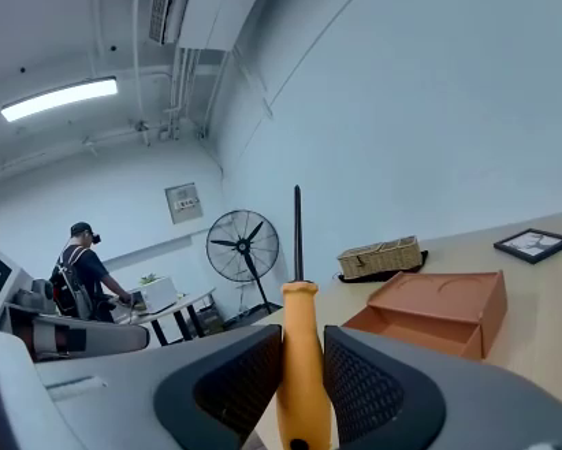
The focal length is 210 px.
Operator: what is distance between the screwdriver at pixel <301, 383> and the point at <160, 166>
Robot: 358.1 cm
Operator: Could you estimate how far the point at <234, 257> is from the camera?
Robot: 229.1 cm
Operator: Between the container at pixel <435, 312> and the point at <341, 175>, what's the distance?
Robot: 110.1 cm
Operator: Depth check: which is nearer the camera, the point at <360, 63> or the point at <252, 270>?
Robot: the point at <360, 63>
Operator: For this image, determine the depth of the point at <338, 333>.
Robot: 9.2 cm
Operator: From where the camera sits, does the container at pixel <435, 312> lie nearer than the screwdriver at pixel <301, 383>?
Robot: no
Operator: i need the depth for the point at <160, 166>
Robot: 297.3 cm
